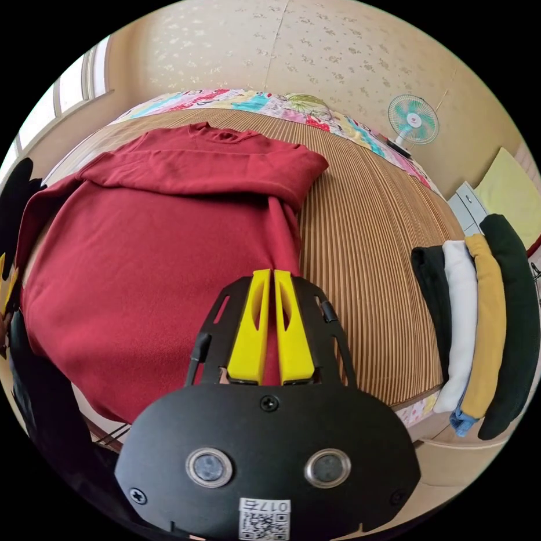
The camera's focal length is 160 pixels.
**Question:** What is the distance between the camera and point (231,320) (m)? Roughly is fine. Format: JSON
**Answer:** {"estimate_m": 0.08}

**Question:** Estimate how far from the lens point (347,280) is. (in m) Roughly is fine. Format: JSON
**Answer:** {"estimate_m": 0.19}

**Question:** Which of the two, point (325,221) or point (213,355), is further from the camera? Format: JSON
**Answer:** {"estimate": "point (325,221)"}

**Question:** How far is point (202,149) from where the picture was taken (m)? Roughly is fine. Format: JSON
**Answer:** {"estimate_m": 0.26}

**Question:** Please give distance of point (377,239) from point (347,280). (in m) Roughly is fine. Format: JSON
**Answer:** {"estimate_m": 0.12}

